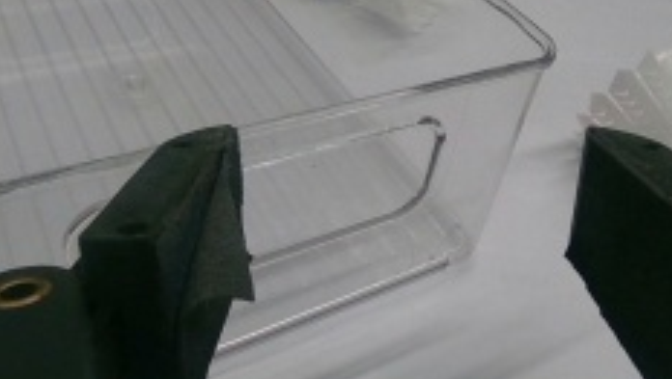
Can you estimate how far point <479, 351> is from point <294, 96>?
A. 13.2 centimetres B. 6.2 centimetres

A

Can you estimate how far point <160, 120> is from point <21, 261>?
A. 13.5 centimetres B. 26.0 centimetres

A

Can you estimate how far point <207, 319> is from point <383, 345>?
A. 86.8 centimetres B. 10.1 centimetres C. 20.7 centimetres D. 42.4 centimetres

B

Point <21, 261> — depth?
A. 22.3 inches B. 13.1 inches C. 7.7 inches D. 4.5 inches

D

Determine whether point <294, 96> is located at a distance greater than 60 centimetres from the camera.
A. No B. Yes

A

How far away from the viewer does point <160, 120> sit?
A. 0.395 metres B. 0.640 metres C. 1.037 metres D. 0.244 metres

D

